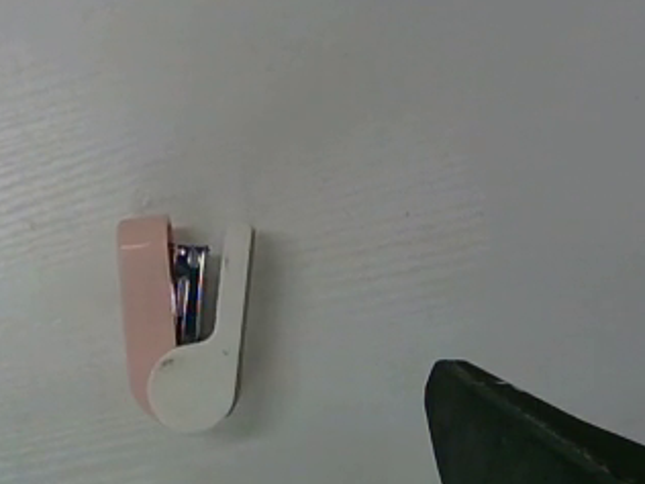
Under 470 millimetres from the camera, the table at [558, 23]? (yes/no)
Yes

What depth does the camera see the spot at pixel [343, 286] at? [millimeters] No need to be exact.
I'd estimate 261 millimetres.

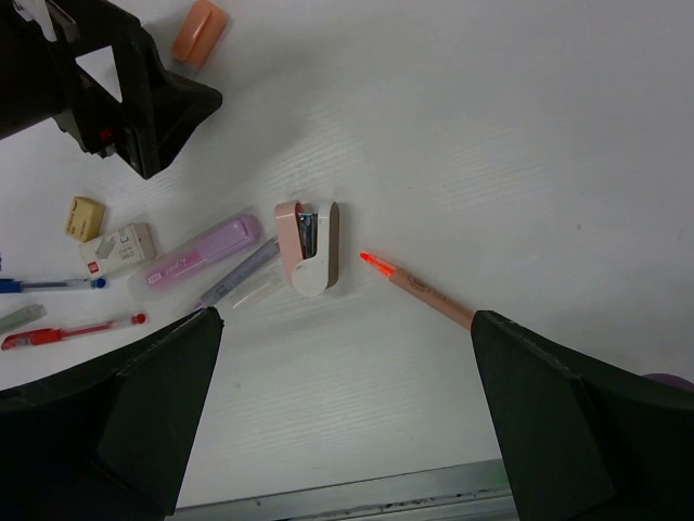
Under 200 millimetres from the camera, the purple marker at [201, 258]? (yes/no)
No

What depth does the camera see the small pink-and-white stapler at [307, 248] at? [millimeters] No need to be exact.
I'd estimate 288 millimetres.

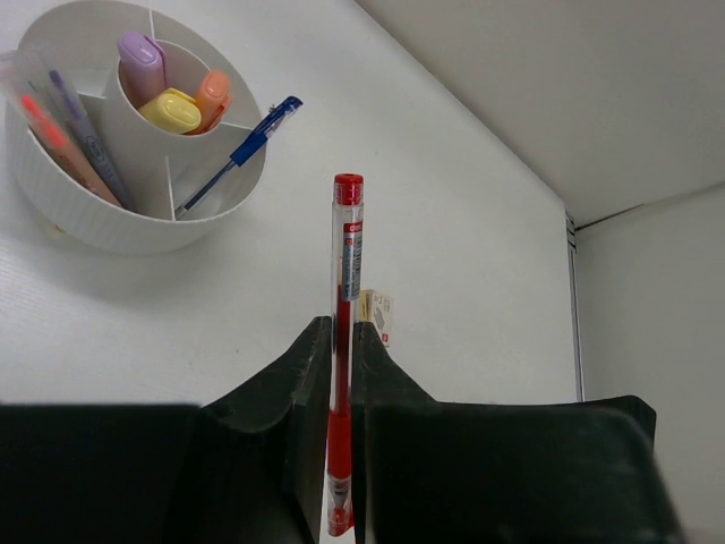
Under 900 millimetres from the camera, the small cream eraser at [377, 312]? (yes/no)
Yes

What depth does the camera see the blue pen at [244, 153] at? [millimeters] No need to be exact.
I'd estimate 304 millimetres.

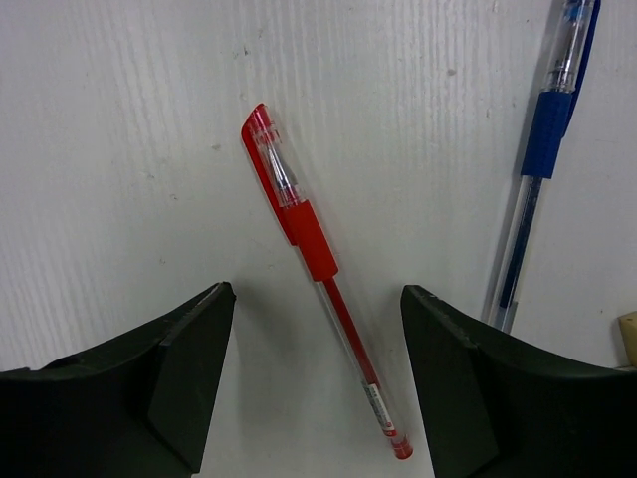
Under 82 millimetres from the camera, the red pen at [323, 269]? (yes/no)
No

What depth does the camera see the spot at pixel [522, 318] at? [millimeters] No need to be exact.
I'd estimate 154 millimetres.

